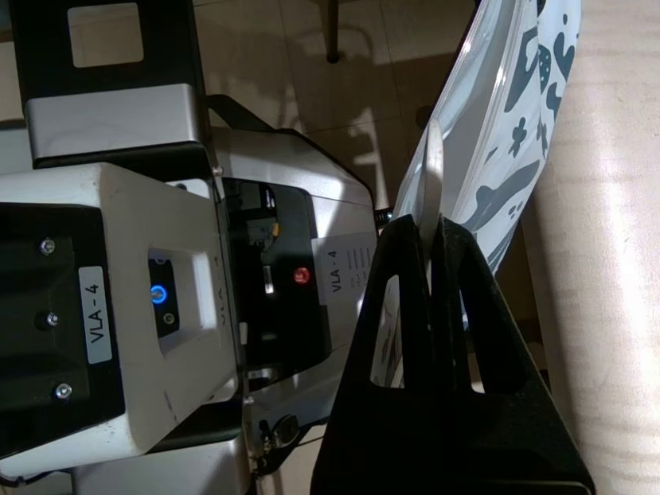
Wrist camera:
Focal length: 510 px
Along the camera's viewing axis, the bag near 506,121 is 148 mm out.
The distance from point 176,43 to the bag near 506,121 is 396 mm.
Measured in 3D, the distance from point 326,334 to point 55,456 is 560 mm.
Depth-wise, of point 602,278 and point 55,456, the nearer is point 55,456.
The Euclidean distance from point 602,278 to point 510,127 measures 160 mm.
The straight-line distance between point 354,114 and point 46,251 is 853 mm.
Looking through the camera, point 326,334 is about 777 mm away.
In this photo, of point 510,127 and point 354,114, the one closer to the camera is point 510,127.
